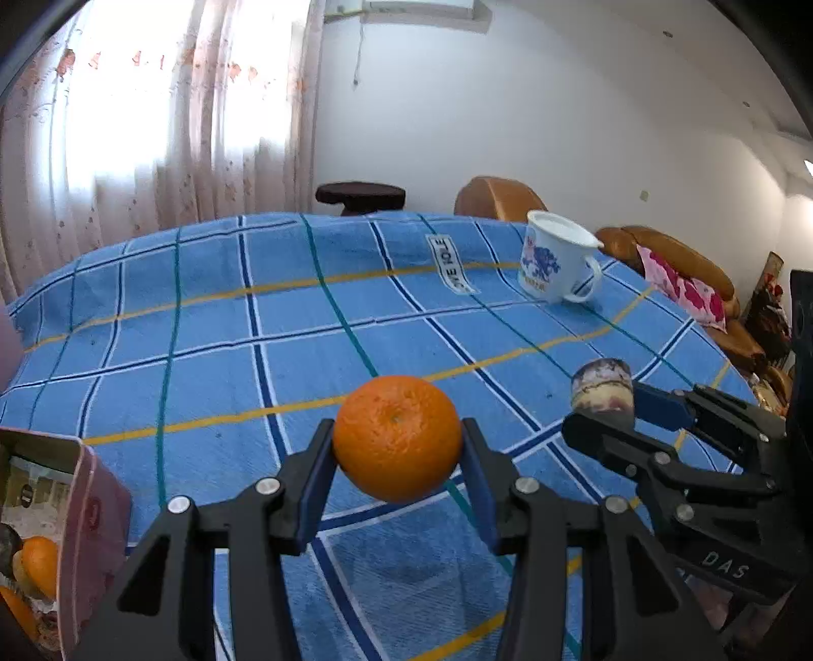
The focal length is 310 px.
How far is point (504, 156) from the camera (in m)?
1.959
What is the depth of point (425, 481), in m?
0.092
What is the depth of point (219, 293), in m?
0.275
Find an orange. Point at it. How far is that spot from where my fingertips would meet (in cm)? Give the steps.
Where the fingertips would meet: at (397, 428), depth: about 13.1 cm
Orange: at (396, 430), depth: about 9.4 cm
Forward = object depth - fingertip depth = 9.4 - 13.1 = -3.7 cm
Right of the fingertips: about 0.0 cm
Down from the fingertips: about -0.9 cm
Total distance = sqrt(forward^2 + right^2 + down^2) = sqrt((-3.7)^2 + 0.0^2 + (-0.9)^2) = 3.8 cm
